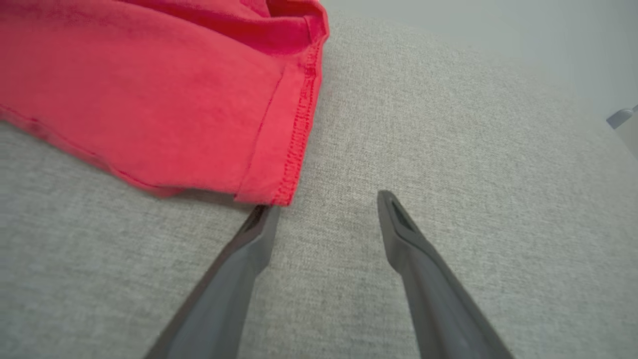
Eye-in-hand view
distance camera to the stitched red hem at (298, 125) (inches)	4.2
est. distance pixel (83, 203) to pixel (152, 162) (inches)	1.3
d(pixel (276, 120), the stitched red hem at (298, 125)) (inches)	0.4
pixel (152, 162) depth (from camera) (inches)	3.6
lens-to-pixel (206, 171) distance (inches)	3.6
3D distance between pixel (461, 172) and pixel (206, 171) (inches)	5.2
